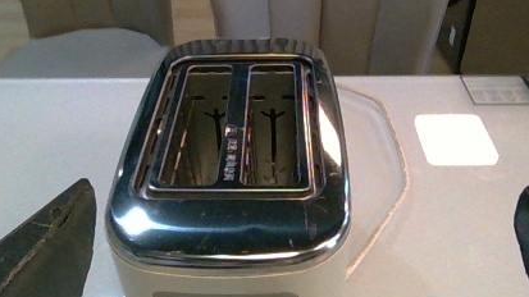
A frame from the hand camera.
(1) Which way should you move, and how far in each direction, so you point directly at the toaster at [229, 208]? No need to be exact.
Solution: 1 inch to the left, 5 inches down
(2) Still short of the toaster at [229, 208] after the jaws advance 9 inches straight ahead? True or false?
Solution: false
